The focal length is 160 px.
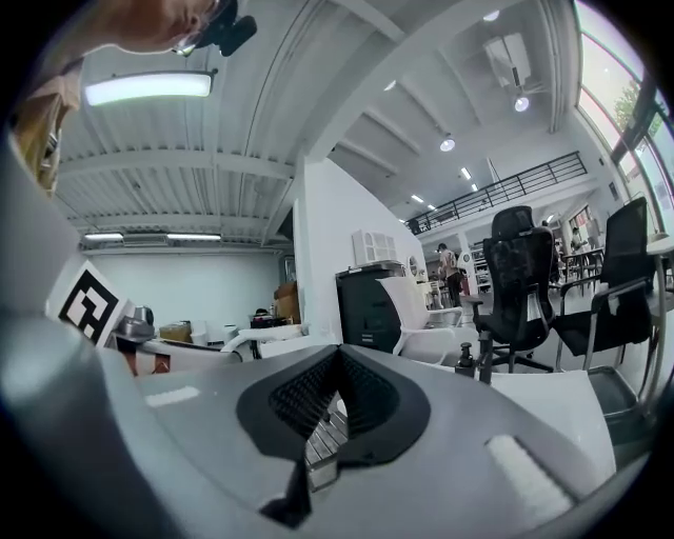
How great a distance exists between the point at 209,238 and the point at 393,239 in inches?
160.01

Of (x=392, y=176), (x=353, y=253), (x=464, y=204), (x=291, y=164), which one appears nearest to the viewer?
(x=291, y=164)

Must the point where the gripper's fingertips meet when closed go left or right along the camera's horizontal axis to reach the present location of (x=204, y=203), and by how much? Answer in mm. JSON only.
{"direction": "left", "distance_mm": 2416}

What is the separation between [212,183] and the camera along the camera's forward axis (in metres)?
1.88

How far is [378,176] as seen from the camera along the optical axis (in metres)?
6.13

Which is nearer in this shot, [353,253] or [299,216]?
[299,216]

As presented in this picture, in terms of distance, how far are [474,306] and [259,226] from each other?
12.436 ft

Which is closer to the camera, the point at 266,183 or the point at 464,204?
the point at 266,183

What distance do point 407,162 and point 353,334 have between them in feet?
22.67

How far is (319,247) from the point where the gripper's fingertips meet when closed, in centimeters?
135.3

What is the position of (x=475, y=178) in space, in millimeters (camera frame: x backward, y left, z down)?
(-4105, -4784, -3117)

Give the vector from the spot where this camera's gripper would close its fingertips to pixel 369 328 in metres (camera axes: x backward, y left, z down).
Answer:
(-1.125, -0.252, 0.451)

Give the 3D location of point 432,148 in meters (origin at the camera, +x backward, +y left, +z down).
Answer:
(-4.573, -3.455, -4.387)

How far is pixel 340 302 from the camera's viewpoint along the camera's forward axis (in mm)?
1467

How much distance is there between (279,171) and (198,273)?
3.58 metres

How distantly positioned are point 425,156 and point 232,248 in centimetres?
731.6

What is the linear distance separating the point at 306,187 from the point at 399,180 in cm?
600.1

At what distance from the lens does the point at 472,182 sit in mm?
4219

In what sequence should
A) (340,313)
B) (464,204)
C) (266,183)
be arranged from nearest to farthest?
(340,313)
(266,183)
(464,204)

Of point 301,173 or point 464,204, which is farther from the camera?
point 464,204

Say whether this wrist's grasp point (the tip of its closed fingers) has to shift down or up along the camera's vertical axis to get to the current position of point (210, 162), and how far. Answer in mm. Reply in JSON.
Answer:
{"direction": "up", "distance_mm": 1273}

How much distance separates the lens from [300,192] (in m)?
1.55

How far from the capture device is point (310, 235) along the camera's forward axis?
1.40m

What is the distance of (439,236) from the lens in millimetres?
5156

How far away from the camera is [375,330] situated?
1196 mm

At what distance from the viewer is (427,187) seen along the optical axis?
537.4 cm

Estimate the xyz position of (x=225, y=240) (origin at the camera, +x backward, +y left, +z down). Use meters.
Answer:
(-3.732, 3.054, -0.720)
